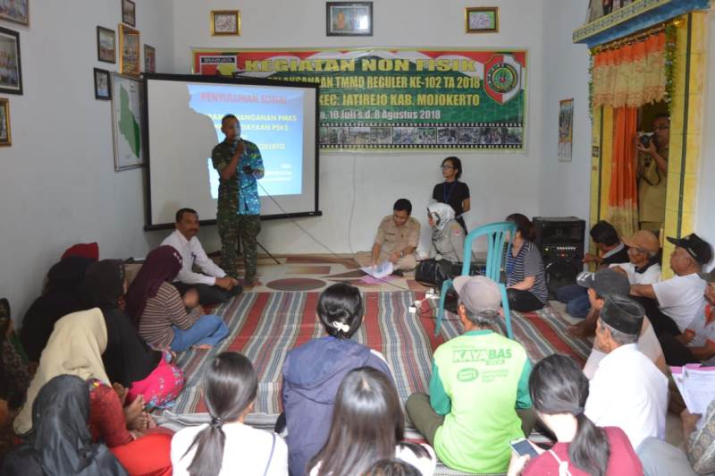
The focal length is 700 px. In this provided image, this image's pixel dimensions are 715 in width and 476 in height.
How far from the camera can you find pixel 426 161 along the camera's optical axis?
7.59 m

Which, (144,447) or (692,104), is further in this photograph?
(692,104)

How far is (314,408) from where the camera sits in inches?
92.0

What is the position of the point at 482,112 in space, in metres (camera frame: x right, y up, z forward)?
(1.34, 1.35, 7.52)

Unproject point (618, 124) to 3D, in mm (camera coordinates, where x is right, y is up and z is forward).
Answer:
(2004, 870, 5375)

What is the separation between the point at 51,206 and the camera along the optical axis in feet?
14.8

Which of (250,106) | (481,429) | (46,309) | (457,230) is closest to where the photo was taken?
(481,429)

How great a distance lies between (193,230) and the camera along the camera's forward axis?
529 cm

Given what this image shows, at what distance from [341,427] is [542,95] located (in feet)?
20.5

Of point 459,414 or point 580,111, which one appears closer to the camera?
point 459,414

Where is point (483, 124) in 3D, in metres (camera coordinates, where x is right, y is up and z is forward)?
(1.36, 1.22, 7.53)

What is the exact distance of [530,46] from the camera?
24.2 ft

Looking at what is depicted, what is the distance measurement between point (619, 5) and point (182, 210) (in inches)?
137

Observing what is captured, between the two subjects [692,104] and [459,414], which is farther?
[692,104]

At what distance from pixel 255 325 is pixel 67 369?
2.21 metres

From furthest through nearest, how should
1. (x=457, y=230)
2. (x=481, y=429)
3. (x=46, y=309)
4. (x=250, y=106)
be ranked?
(x=250, y=106) > (x=457, y=230) > (x=46, y=309) > (x=481, y=429)

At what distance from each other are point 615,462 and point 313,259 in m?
5.77

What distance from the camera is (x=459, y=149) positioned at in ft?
24.8

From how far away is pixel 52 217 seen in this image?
4523 mm

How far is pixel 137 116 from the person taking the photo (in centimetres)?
611

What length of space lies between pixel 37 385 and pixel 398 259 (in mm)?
4196

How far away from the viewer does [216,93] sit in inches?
260

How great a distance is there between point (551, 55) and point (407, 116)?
1598 mm
